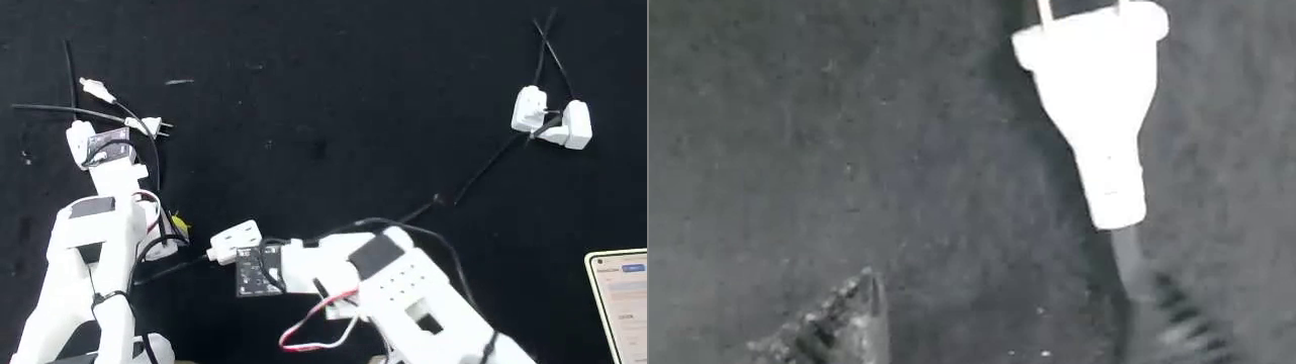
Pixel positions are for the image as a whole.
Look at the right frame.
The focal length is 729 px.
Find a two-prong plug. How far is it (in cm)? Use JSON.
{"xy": [1093, 87], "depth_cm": 12.4}
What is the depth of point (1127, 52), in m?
0.121
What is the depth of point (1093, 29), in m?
0.120
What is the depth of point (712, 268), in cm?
13.7
